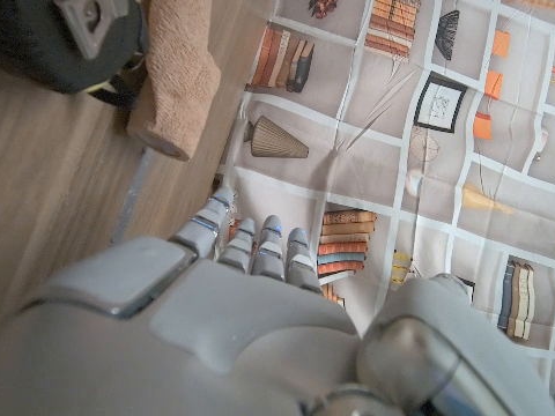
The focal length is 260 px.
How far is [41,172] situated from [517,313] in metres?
0.808

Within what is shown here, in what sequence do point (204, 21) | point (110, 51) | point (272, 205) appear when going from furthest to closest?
point (272, 205), point (204, 21), point (110, 51)

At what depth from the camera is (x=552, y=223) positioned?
0.553 meters

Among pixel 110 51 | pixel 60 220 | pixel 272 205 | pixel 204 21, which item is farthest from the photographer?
pixel 272 205

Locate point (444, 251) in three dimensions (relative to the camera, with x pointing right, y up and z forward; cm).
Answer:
(34.9, -8.4, 50.9)

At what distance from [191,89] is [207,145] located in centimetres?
21.6

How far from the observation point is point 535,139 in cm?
55.7

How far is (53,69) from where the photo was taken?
0.103 metres

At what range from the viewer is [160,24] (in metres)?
0.181

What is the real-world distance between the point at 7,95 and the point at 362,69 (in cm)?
56.6

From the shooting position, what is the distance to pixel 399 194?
0.514 meters

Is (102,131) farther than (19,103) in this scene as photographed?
Yes

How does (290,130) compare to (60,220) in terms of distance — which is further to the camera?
(290,130)

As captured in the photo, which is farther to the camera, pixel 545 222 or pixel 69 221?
pixel 545 222

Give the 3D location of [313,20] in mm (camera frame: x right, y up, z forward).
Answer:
(80, 370, 557)

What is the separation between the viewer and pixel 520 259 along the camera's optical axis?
1.799 feet

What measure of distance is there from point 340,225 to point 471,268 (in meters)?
0.311

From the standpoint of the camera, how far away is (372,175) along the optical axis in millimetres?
525

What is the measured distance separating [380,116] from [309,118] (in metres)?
0.160

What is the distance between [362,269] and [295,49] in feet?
1.475

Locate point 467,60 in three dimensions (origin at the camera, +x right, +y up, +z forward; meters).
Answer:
(0.432, 0.308, 0.562)

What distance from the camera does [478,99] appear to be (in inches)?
21.97

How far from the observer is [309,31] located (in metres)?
0.555
